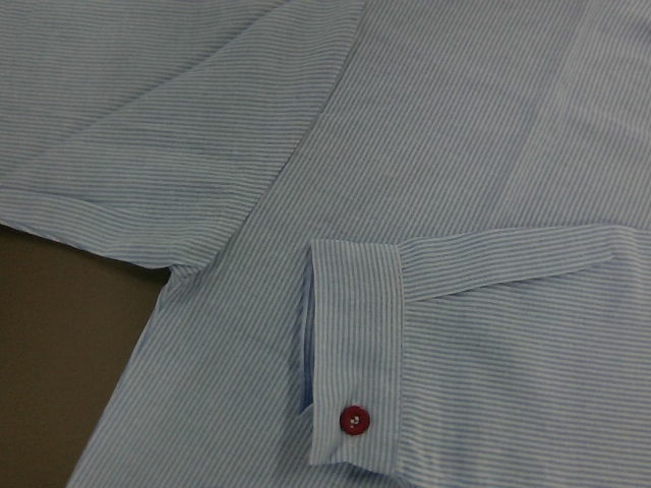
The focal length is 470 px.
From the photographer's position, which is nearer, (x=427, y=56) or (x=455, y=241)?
(x=455, y=241)

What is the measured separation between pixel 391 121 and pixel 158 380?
0.18 m

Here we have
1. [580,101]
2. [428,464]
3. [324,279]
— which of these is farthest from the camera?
[580,101]

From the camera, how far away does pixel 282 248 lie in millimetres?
235

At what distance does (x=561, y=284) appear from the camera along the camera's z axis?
0.23 meters

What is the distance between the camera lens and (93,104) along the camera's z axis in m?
0.26

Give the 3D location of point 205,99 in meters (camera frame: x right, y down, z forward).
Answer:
(-0.067, -0.079, 0.260)

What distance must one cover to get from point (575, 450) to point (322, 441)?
0.372ft

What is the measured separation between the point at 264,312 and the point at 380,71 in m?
0.15

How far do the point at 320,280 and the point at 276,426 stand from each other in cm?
7.1

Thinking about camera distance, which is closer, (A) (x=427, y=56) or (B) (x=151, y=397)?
(B) (x=151, y=397)

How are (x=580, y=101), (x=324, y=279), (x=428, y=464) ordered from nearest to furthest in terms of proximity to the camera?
1. (x=428, y=464)
2. (x=324, y=279)
3. (x=580, y=101)

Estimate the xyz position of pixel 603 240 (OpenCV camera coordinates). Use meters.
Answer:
(0.138, -0.001, 0.234)

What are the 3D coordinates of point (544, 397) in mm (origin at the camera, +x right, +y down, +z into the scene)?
(100, 71, 216)

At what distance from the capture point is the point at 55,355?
0.755 feet

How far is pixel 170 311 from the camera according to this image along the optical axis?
231 mm

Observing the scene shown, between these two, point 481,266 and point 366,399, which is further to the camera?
point 481,266

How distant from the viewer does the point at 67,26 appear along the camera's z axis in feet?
0.89

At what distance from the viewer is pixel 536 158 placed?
24.6cm

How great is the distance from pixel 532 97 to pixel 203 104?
17.9 centimetres

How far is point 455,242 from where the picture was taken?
23.6 centimetres

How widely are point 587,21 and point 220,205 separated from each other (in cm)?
23.1

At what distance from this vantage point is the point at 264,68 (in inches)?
10.32
